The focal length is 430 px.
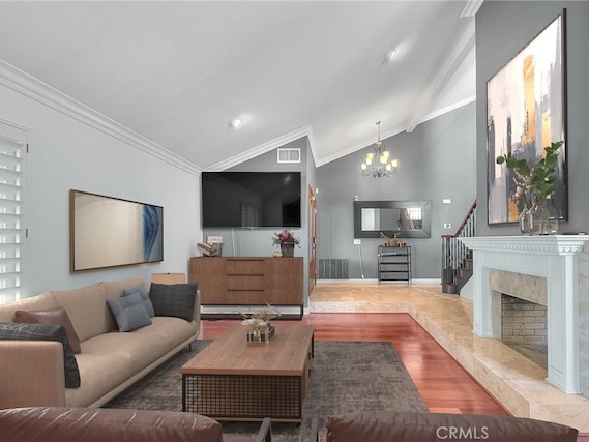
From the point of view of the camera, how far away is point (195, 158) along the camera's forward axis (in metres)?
6.75

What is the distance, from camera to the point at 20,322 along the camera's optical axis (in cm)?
294

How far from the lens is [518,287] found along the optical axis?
399 centimetres

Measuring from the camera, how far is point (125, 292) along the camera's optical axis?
439 centimetres

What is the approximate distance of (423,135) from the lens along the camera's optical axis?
10.3 meters

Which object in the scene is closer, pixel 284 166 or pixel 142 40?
pixel 142 40

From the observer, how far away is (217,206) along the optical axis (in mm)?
7508

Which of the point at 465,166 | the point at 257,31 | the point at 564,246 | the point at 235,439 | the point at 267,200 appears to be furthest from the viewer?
the point at 465,166

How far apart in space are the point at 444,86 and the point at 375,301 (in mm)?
3891

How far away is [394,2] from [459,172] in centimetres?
672

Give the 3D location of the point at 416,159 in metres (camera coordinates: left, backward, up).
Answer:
(-2.93, -10.28, 1.46)

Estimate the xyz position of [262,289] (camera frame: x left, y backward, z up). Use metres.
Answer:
(0.51, -6.90, -1.08)

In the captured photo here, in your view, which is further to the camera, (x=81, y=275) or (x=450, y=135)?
(x=450, y=135)

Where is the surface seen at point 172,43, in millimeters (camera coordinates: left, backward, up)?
(982, -3522, 1426)

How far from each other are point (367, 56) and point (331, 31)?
1.09m

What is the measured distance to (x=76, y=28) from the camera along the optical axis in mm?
2966

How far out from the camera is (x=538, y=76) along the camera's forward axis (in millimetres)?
3508

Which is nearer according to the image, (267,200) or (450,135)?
(267,200)

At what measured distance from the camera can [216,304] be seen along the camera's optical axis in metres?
6.92

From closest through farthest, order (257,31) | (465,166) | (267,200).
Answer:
(257,31)
(267,200)
(465,166)

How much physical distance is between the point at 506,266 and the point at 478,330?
3.42 ft

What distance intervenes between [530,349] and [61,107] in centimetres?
488

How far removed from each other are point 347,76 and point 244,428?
14.2ft
